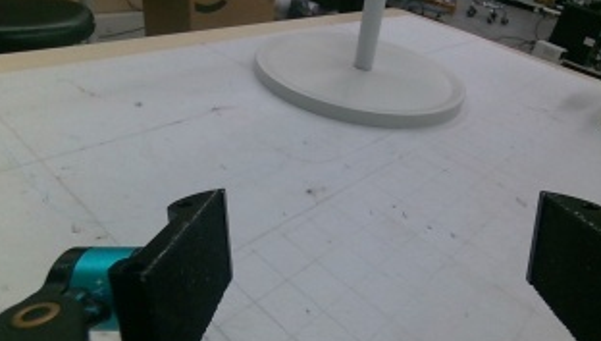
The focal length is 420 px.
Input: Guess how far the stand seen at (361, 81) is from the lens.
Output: The camera's distance to the stand seen at (361, 81) comes out to 0.392 m.
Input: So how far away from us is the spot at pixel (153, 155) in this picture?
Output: The range from the camera to the spot at pixel (153, 155) is 0.267 m.
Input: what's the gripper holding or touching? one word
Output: Nothing
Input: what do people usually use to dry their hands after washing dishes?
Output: A dish towel
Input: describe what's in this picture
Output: A gripper's two black jaws are over a marked-up white tabletop, with a round white base and pole standing further back and some room clutter behind.
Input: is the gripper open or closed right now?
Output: The gripper is open, with a wide gap between its two jaws.
